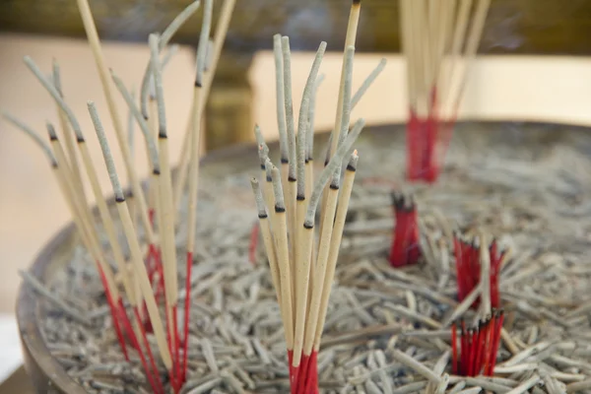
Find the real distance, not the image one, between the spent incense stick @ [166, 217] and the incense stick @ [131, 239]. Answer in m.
0.023 m
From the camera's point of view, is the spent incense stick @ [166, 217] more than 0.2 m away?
yes
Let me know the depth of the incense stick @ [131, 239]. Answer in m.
0.513 m
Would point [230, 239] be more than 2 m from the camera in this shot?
no
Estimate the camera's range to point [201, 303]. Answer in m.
0.634 m
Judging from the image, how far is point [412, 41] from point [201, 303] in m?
0.245 m
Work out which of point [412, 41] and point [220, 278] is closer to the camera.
point [220, 278]
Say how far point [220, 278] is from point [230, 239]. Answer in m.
0.052 m
